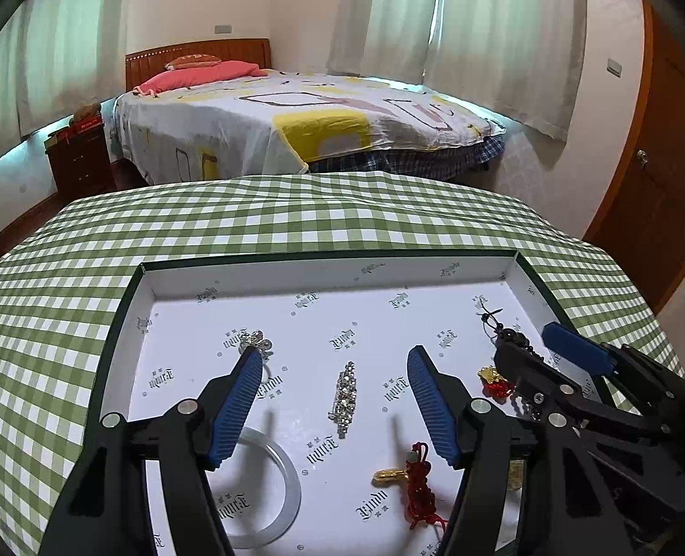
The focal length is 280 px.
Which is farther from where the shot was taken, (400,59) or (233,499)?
(400,59)

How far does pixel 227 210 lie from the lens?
11.23 inches

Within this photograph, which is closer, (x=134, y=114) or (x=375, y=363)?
(x=375, y=363)

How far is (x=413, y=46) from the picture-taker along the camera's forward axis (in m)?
1.20

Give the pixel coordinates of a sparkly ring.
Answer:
(256, 342)

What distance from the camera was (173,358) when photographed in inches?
6.06

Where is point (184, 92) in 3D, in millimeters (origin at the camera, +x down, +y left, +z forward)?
(-930, 779, 997)

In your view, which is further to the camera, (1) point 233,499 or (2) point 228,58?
(2) point 228,58

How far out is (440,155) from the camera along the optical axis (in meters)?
0.80

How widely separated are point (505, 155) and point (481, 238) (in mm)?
1418

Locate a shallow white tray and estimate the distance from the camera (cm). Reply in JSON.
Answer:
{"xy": [290, 272], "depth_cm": 19.9}

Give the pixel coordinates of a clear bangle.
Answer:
(267, 483)

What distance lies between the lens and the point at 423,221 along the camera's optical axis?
297mm

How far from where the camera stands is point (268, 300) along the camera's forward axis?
0.20 m

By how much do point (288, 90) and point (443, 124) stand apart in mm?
553

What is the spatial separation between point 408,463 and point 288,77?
199.0 cm

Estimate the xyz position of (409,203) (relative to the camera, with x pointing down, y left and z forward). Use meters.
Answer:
(-0.107, -0.097, 0.386)

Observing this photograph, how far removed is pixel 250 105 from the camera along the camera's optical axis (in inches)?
18.26

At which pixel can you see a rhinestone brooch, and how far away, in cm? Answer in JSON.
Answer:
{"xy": [345, 397], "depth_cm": 15.4}

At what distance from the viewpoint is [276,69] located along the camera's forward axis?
2.03 m

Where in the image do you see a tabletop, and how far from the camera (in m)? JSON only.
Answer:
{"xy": [290, 206], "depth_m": 0.288}

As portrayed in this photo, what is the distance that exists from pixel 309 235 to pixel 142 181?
1816 mm
